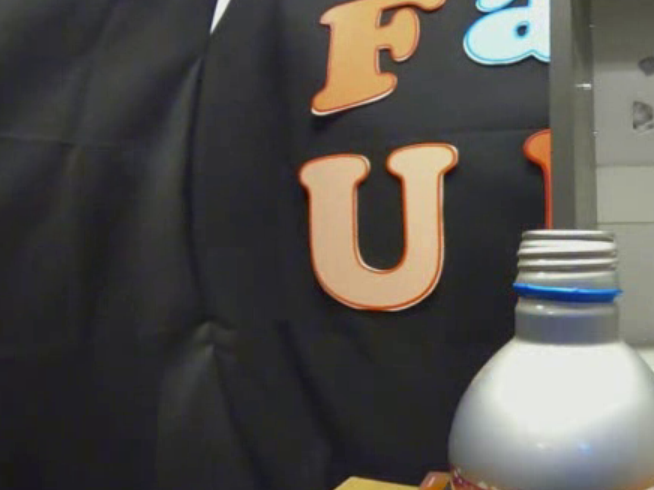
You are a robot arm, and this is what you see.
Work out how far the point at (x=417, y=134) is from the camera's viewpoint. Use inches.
30.1 inches
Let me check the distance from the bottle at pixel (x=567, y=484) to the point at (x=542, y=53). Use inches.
30.0 inches
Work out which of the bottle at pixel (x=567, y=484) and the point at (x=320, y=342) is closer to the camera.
The bottle at pixel (x=567, y=484)
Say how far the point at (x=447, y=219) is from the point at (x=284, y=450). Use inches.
25.7 inches
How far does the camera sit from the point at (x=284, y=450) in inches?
37.6 inches
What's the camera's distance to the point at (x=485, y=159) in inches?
27.2 inches
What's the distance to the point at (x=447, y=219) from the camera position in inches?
28.4 inches
